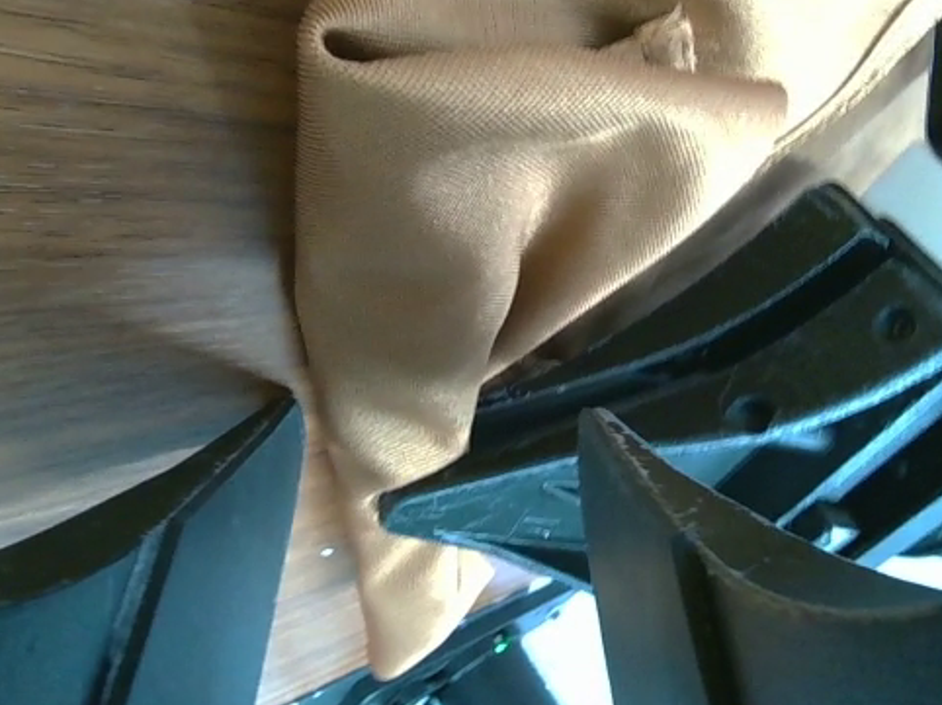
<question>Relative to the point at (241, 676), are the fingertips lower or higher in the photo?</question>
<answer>Higher.</answer>
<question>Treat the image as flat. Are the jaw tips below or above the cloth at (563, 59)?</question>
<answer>Below.</answer>
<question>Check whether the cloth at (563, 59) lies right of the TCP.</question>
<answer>Yes.</answer>
